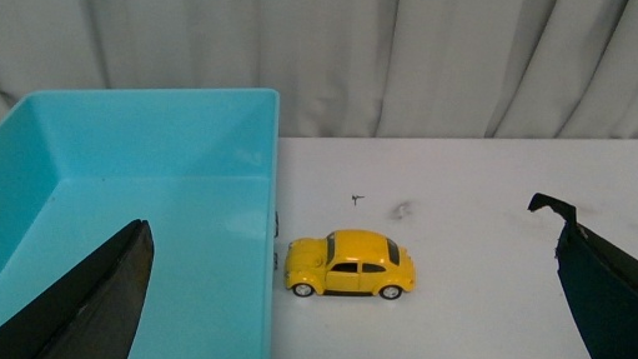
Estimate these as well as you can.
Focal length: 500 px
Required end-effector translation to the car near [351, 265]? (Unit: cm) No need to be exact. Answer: right: 3 centimetres, down: 22 centimetres and forward: 20 centimetres
